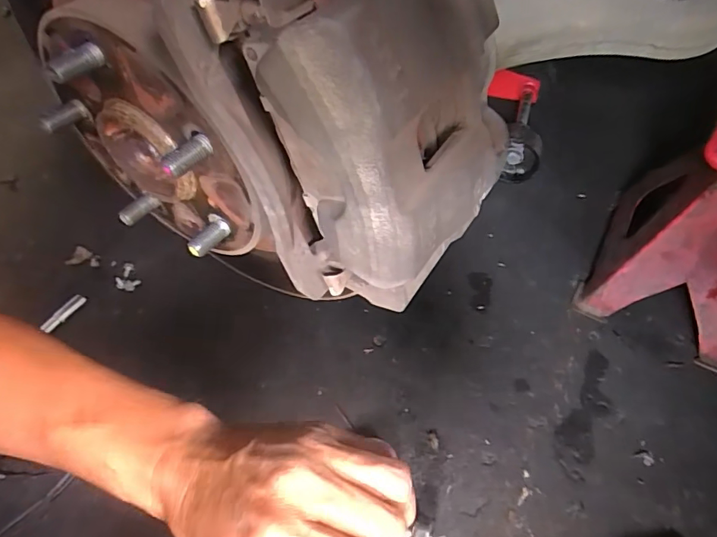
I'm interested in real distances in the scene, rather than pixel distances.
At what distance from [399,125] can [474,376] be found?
45.9 cm

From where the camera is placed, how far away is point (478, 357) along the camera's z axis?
601 mm

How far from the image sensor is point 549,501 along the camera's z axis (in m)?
0.50

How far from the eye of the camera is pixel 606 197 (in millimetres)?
753

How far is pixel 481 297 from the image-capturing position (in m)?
0.65

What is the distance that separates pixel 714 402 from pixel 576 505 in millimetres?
222

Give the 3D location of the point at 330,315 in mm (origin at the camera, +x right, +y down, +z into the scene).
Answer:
(-35, 62, 653)

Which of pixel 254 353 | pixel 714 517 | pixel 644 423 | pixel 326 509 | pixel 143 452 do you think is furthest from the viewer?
pixel 254 353

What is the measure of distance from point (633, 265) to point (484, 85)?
0.42 meters

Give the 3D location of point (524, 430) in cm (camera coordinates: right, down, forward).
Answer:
(19.3, 18.6, 54.1)

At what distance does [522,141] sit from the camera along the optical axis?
2.395 ft

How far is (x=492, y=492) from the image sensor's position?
50.8 centimetres

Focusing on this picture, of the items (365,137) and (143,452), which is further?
(143,452)

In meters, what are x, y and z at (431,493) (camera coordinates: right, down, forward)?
(0.079, 0.237, 0.509)

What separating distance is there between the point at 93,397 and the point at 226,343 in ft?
1.26

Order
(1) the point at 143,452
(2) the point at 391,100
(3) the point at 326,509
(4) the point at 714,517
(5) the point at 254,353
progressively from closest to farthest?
1. (2) the point at 391,100
2. (3) the point at 326,509
3. (1) the point at 143,452
4. (4) the point at 714,517
5. (5) the point at 254,353

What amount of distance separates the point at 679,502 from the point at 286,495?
47.0cm

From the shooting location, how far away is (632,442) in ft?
1.71

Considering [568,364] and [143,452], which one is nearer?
[143,452]

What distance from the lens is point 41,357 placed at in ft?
0.99

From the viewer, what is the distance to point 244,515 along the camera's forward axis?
22.5 centimetres

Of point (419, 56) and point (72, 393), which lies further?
point (72, 393)

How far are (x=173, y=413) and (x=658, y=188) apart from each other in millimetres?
641
